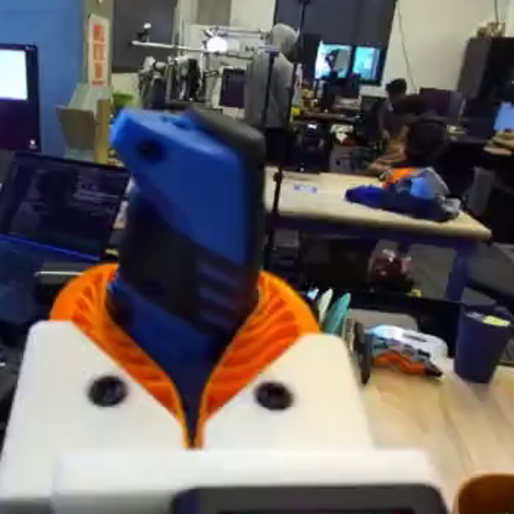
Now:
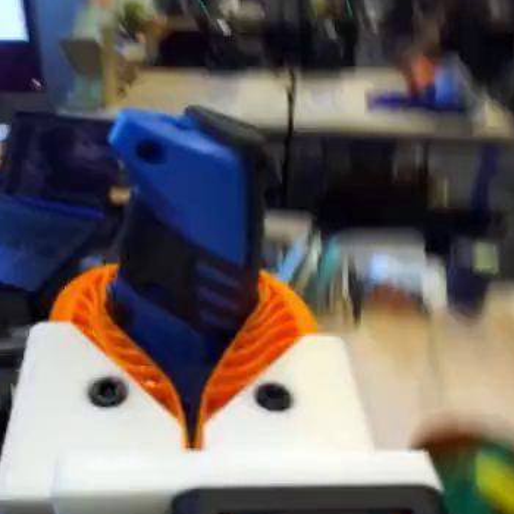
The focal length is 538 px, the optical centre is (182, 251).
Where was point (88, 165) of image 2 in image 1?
[88, 208]
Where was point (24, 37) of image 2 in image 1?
[25, 98]
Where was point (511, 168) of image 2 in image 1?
[479, 278]
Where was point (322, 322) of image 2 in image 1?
hidden
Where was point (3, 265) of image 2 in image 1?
out of view
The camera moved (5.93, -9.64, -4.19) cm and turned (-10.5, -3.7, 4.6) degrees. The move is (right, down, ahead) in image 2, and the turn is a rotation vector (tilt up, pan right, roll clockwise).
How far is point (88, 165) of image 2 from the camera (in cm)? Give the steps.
Same point in image 1: (88, 208)
Lens distortion: small
With the camera's turn undone = (88, 208) rotated by (10.5, 3.7, -4.6) degrees = (114, 114)
Parallax in y = 114 - 165 = -51 px
Pixels from centre = 114 - 251 = -137 px
Depth = (focal length * move down - pixels from centre * move ahead) / parallax = (538 * (-9.64) - (-137) * (-4.19)) / (-51) = (-5186.32 - 574.03) / (-51) = -5760.35 / (-51) = 112.9 cm
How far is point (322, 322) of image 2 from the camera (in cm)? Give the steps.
Same point in image 1: hidden, so can't triangulate
Estimated depth: about 83.6 cm
